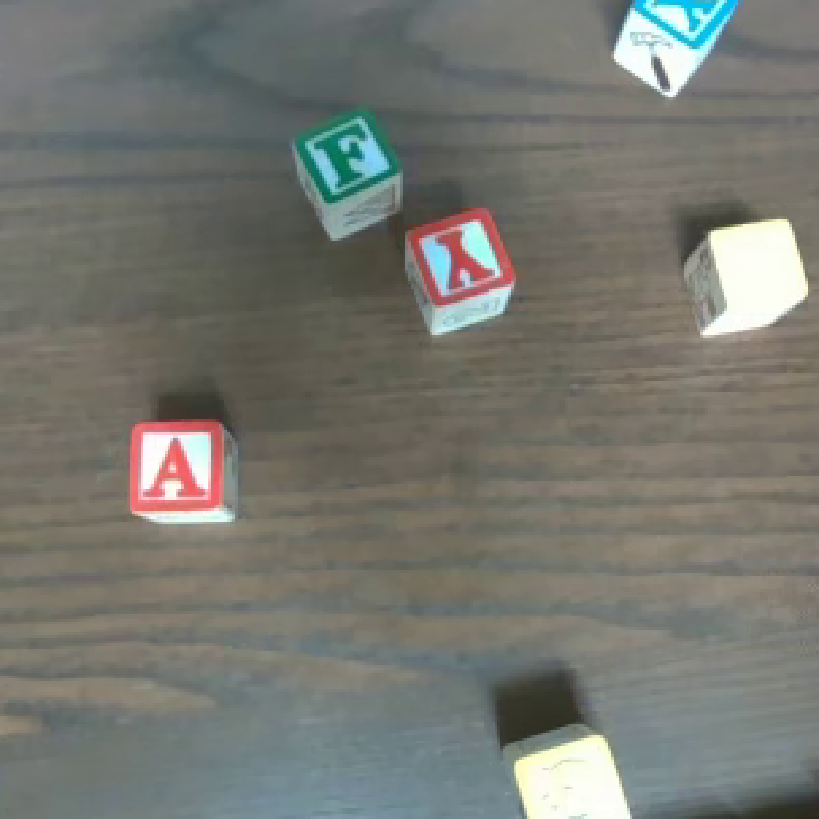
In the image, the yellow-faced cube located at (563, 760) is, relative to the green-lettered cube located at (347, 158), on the right.
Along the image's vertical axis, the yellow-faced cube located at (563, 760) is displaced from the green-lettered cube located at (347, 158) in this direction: down.
